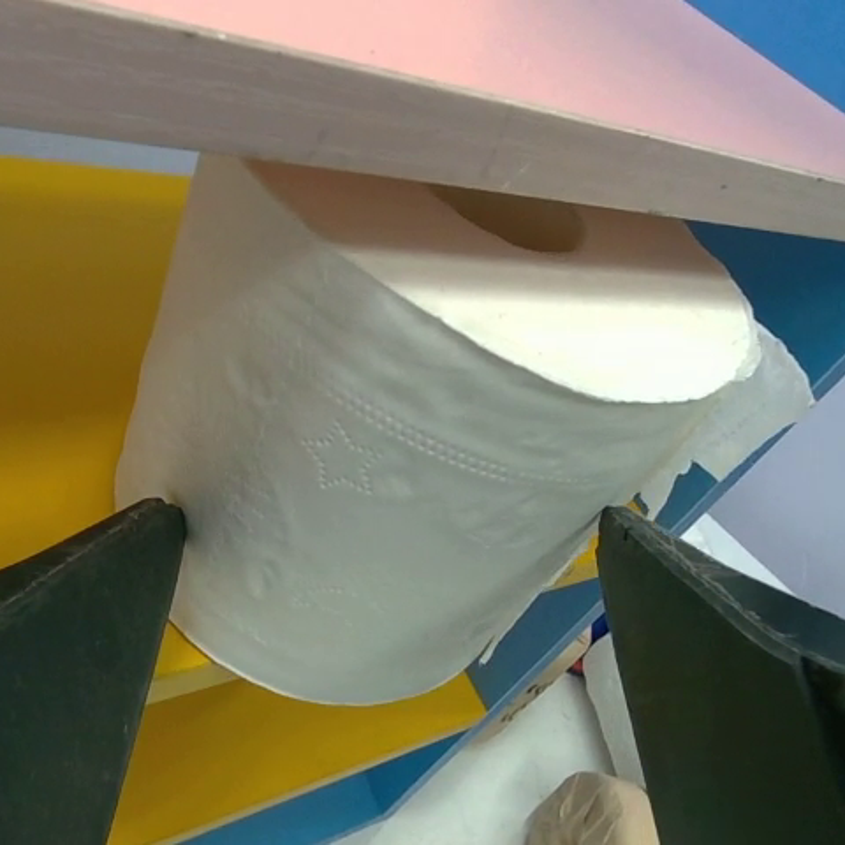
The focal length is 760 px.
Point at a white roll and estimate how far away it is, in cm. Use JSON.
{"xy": [396, 421], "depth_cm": 11.0}
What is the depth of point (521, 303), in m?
0.109
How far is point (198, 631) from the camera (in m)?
0.156
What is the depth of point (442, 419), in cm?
10.9
